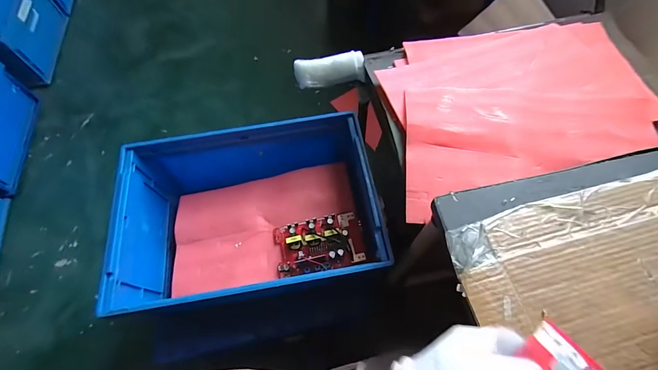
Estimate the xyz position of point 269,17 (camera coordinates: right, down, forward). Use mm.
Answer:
(-309, -866, 1607)

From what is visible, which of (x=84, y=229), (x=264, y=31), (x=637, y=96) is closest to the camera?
(x=637, y=96)

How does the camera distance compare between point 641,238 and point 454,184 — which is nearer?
point 641,238

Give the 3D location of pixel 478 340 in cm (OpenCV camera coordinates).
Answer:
(13.1, 13.6, 27.1)

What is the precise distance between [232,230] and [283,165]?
0.21m

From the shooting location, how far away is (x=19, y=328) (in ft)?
3.52

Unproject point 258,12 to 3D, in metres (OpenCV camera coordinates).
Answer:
(-0.364, -0.895, 1.615)

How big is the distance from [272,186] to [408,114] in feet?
1.27

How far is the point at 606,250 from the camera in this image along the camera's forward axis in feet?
1.21

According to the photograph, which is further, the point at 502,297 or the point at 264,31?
the point at 264,31

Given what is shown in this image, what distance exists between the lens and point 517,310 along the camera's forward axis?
1.124ft

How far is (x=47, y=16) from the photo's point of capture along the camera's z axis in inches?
59.15

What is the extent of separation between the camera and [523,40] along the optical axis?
68.3cm

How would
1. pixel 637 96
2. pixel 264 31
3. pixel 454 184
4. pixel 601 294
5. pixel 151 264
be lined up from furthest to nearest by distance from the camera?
1. pixel 264 31
2. pixel 151 264
3. pixel 637 96
4. pixel 454 184
5. pixel 601 294

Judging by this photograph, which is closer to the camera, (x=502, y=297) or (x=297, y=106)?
(x=502, y=297)

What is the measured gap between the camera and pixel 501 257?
0.37 m

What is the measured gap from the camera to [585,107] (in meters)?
0.58

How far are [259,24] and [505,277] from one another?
5.400 feet

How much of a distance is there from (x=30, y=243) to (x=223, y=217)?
100.8cm

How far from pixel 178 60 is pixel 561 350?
1.70m

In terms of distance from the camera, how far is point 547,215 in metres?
0.39

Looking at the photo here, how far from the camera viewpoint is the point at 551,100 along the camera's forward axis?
58.7 cm

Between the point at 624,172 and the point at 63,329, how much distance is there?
5.020 ft
